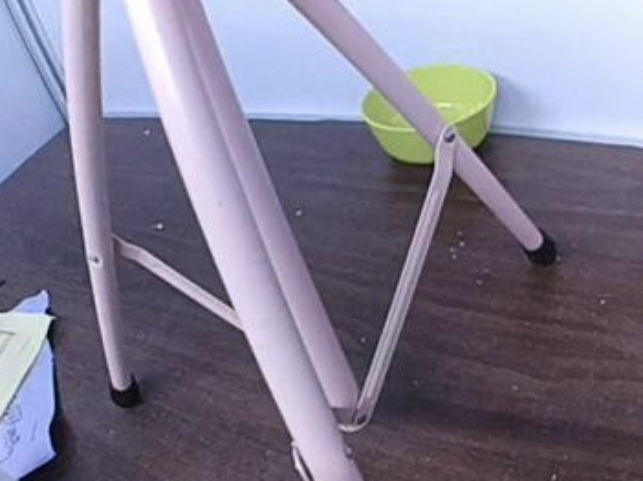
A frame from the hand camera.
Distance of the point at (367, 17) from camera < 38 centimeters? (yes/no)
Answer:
No
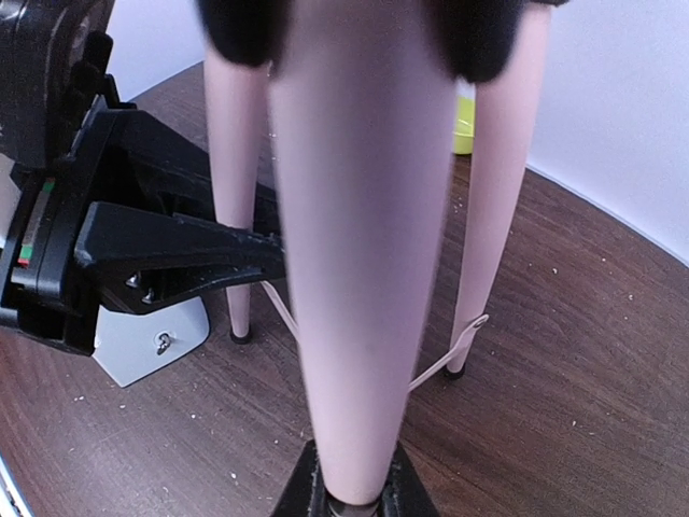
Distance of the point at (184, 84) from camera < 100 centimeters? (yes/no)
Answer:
Yes
